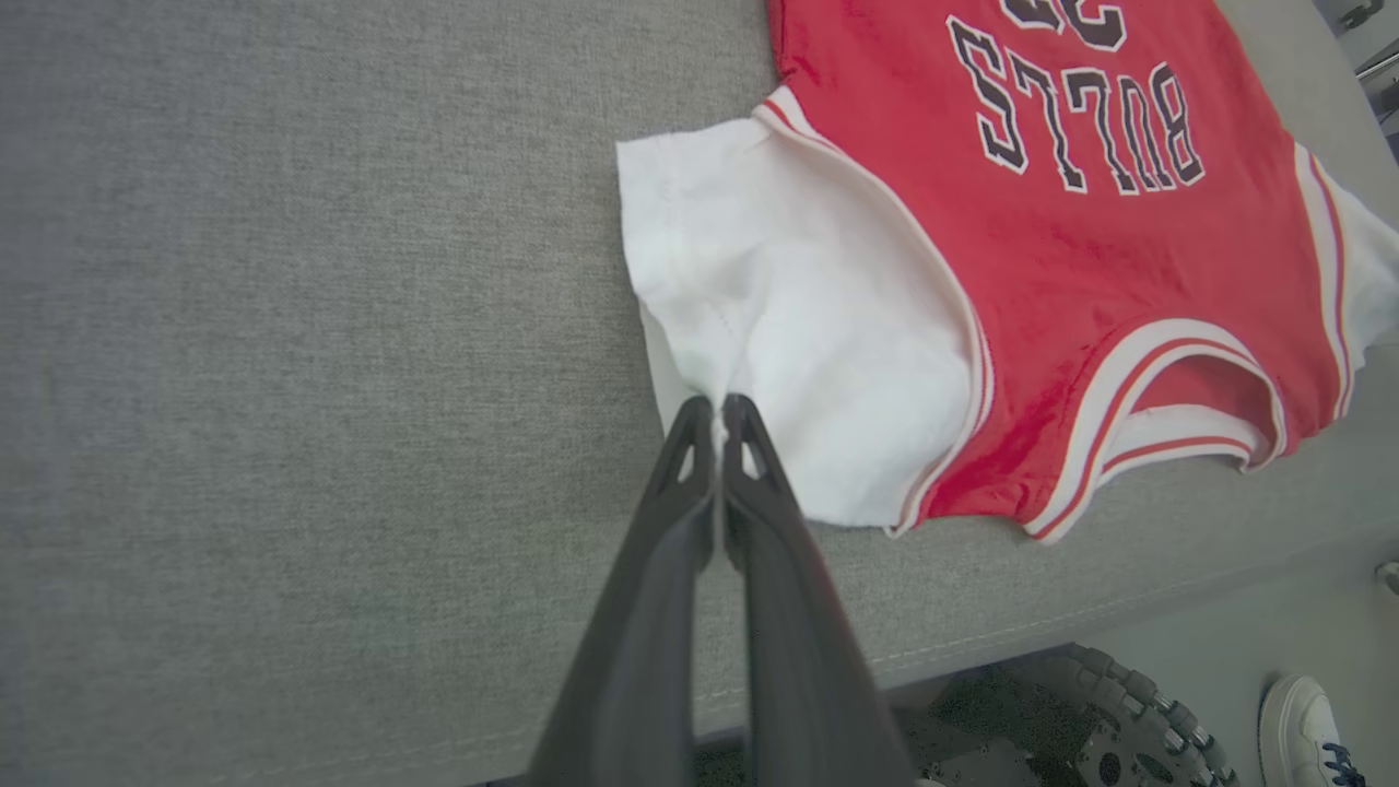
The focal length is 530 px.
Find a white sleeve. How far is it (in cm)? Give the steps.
Pixel: (789, 296)
Edges: (755, 120), (846, 525)
Size in the image = √((846 - 755)² + (525 - 120)²) = 415 px
True size ≈ 12.5 cm
Depth = focal length × true size / size in the image = 530 × 12.5 / 415 = 16.0 cm
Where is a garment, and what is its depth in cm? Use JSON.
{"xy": [1149, 258], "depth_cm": 22.3}
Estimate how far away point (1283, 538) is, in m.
0.25
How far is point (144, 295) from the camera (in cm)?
12.1
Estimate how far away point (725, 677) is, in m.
0.16
